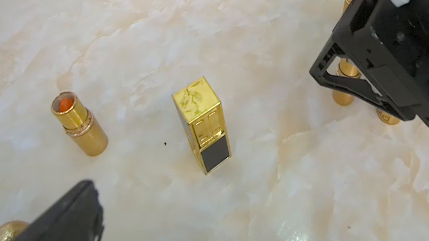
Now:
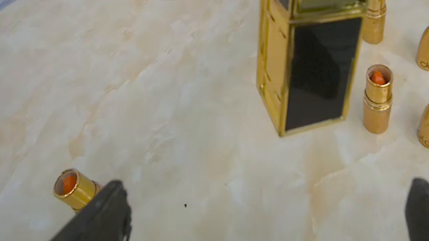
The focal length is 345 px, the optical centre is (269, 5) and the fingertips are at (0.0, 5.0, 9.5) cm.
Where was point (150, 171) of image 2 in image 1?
[134, 111]
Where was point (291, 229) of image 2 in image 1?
[258, 173]
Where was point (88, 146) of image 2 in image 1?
[75, 82]
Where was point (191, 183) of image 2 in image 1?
[172, 126]
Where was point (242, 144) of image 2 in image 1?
[222, 99]
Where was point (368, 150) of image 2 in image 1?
[334, 117]
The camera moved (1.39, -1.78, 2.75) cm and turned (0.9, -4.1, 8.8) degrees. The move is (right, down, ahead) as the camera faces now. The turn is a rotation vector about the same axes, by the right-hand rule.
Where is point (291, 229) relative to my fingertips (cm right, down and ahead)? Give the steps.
Match in image 1: (258, 173)
Lens distortion: small
With the camera's turn undone = (258, 173) rotated by (-0.9, 4.1, -8.8) degrees = (309, 178)
Disparity in y = 178 - 229 = -51 px
Pixels from centre = 178 - 5 = 173 px
Depth = (focal length * move down - pixels from centre * move ahead) / disparity = (345 * (-1.78) - 173 * 2.75) / (-51) = (-614.1 - 475.75) / (-51) = -1089.85 / (-51) = 21.4 cm
Right of the camera: about 1.4 cm
Down from the camera: about 13.0 cm
From the fingertips = (right, down, depth) - fingertips = (1.4, 13.0, 21.4) - (0.0, 5.0, 9.5) = (1.4, 8.0, 11.9) cm
Between the fingers? no
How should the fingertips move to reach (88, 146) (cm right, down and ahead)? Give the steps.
Match in image 1: (75, 82)
Lens distortion: small, but non-square pixels can throw off triangulation
Depth: about 28.9 cm
Right of the camera: about -15.2 cm
Down from the camera: about 11.1 cm
From the fingertips = (right, down, depth) - fingertips = (-15.2, 11.1, 28.9) - (0.0, 5.0, 9.5) = (-15.2, 6.1, 19.4) cm
Between the fingers? no
